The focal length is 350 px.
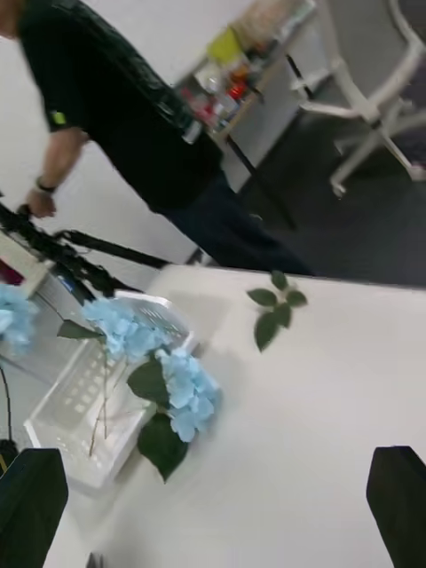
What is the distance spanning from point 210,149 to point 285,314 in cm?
58.4

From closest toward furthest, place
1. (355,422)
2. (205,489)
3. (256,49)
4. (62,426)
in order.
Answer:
(355,422)
(205,489)
(62,426)
(256,49)

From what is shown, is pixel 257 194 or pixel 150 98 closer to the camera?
pixel 150 98

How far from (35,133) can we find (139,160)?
52.14 inches

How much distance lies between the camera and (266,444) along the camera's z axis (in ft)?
1.583

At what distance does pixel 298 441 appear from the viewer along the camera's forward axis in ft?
1.495

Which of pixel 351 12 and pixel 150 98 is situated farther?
pixel 351 12

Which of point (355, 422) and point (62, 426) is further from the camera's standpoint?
point (62, 426)

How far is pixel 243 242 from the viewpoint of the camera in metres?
1.102

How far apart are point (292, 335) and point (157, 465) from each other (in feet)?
1.012

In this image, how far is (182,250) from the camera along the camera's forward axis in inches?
103.60

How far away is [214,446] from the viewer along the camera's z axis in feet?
1.766

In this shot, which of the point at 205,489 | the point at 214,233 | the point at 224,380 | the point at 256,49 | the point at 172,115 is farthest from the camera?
the point at 256,49

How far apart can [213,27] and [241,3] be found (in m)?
0.324

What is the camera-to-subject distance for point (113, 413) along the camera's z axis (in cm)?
76.2

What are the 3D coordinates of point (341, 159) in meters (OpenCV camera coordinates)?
(0.814, -0.774, 2.129)

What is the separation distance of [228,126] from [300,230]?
0.676 metres

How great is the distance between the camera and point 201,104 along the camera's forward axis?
1.857 m

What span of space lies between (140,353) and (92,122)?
609 millimetres

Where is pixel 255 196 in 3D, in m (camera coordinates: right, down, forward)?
(0.344, -0.654, 2.571)

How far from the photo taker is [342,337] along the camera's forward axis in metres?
0.508

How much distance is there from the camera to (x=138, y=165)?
961 mm

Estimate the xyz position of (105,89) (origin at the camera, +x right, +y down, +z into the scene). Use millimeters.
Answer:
(-249, -474, 835)
